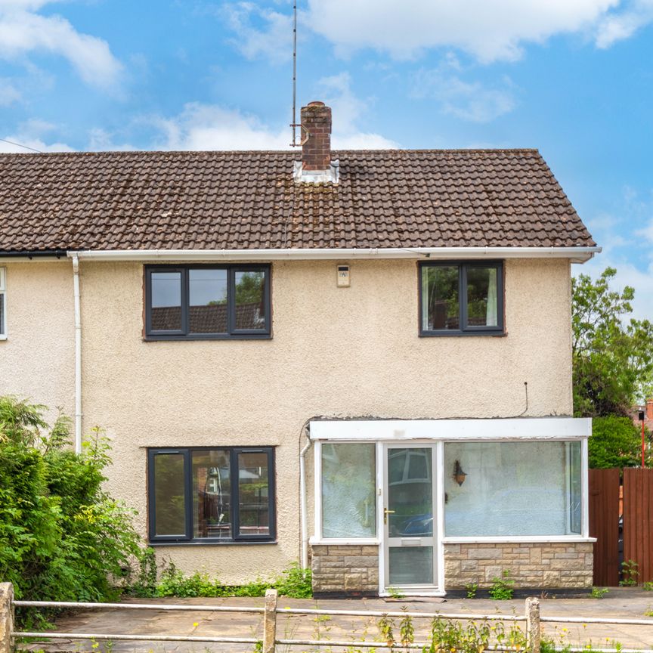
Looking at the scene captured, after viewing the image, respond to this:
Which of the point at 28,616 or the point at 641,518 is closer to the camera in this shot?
the point at 28,616

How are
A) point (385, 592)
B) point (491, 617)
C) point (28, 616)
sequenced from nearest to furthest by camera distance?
point (491, 617) → point (28, 616) → point (385, 592)

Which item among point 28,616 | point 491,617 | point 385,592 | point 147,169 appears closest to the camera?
point 491,617

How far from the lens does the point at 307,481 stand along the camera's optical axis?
44.9ft

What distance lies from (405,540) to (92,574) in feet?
14.5

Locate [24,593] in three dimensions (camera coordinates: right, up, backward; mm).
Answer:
(-3534, -3127, -10672)

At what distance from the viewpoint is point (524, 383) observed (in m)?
13.8

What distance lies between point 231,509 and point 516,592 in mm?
4322

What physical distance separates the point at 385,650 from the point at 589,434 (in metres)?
5.30

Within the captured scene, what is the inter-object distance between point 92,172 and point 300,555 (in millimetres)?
7589

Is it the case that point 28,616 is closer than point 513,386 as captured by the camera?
Yes

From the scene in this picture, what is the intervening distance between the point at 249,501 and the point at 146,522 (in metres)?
1.58

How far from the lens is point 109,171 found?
52.9ft

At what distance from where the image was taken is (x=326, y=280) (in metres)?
13.9

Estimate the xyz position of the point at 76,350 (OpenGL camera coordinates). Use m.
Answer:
(-3.77, -0.36, -13.77)

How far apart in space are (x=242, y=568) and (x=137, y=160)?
7537 mm

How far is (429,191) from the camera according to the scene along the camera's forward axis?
15.3m

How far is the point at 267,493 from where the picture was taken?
1371 cm

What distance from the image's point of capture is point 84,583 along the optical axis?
11.9 m

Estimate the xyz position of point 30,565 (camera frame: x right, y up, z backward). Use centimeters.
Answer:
(-352, -285, -1085)

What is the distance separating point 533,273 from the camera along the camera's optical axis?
45.6 feet

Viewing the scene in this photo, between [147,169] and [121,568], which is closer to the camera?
[121,568]

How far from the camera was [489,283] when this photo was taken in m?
13.9
